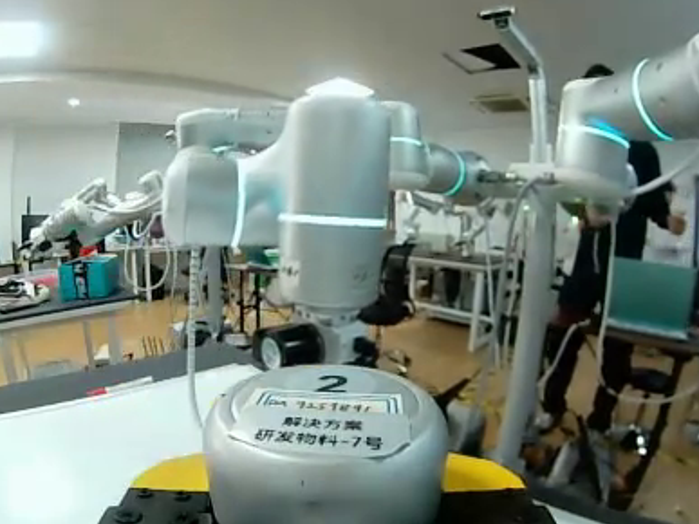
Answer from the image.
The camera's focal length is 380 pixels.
In three-dimensional space, how far apart are the point at x=134, y=53 and the point at x=82, y=486? Roughly is fine.
3.6 metres.
From this vantage point, how far off is the point at x=241, y=6? Roughly is fine.
2.3 metres.
Could you estimate how far the point at x=351, y=69 is from the camera? Roughly is fine.
3.5 metres.
Is the point at x=134, y=450 farther from the camera than the point at x=82, y=486?
Yes.
Say the depth of the point at x=371, y=53. Roughly is fine.
3.1 metres.
